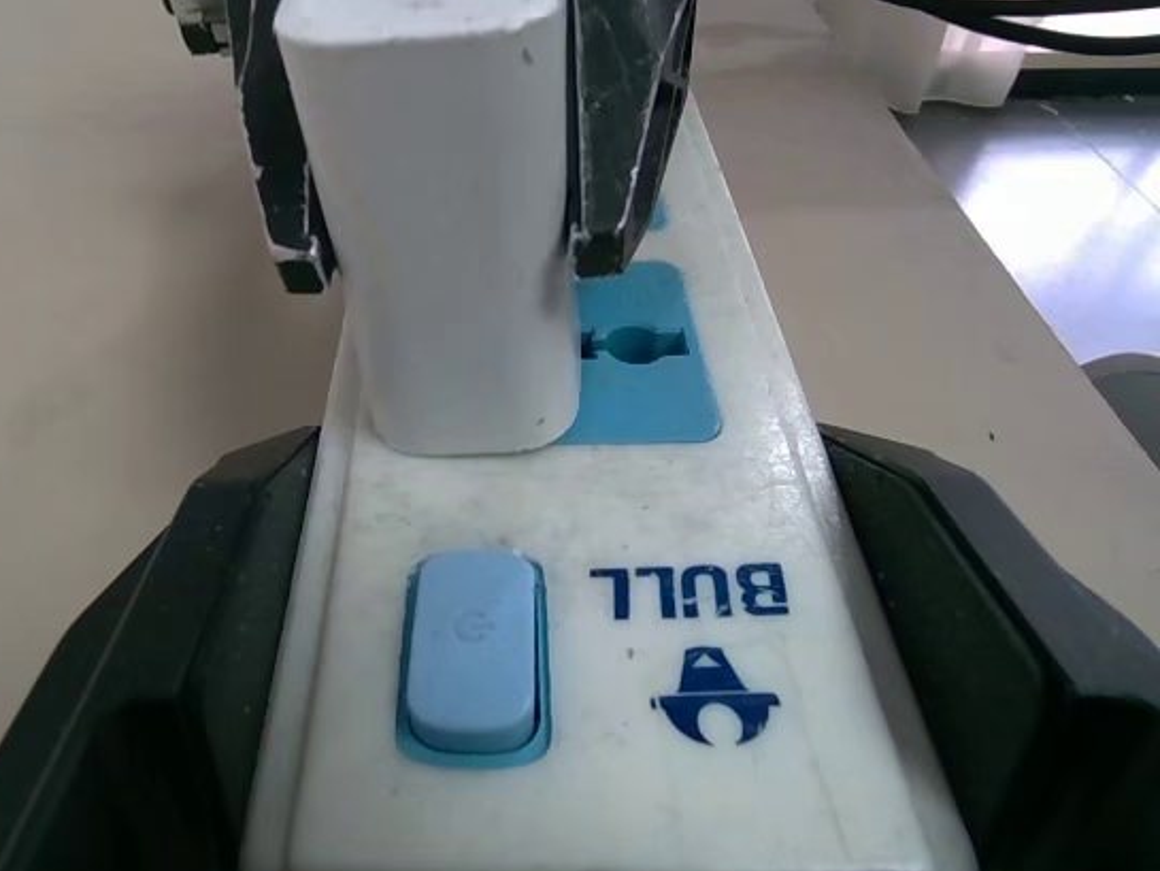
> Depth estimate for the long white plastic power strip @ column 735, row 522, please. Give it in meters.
0.083 m.
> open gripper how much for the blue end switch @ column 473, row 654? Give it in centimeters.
1.1 cm.
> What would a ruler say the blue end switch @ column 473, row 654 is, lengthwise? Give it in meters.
0.018 m.
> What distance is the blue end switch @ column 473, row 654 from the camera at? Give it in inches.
2.8 in.
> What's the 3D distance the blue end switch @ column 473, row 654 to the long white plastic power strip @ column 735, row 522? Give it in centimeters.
3.0 cm.
